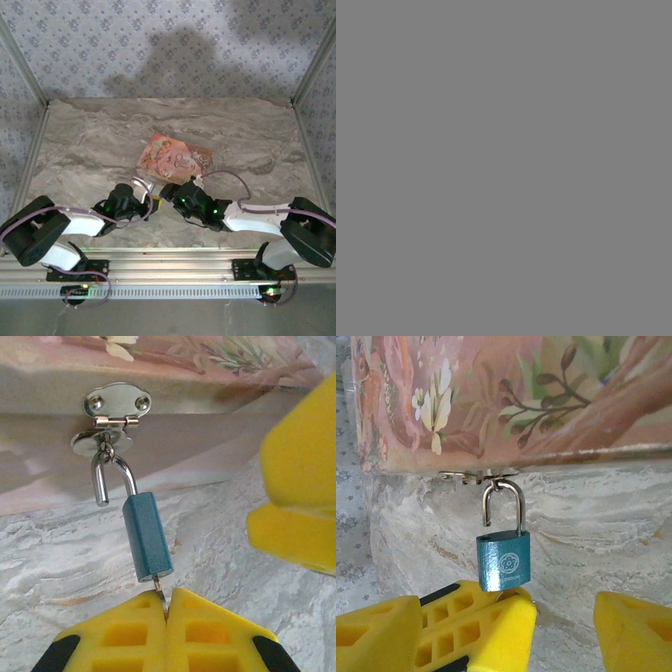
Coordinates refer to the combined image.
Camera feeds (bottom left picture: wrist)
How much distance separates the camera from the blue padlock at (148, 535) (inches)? Depth: 3.1 inches.
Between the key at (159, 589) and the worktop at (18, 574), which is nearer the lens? It's the key.
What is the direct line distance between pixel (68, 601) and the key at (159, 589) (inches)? The distance is about 2.3 inches.
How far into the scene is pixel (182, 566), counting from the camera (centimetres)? That's 15.4 centimetres.
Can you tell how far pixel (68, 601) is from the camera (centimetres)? It's 12.2 centimetres away.
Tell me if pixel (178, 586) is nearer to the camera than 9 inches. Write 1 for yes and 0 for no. 1
